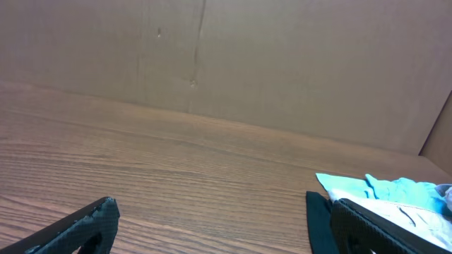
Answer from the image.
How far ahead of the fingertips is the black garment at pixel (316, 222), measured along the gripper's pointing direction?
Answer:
18.3 cm
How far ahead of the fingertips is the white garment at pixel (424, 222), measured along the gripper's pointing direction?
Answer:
19.5 cm
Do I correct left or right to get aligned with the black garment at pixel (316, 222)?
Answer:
Right
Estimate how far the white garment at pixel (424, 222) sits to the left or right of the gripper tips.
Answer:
Right 31.7 cm
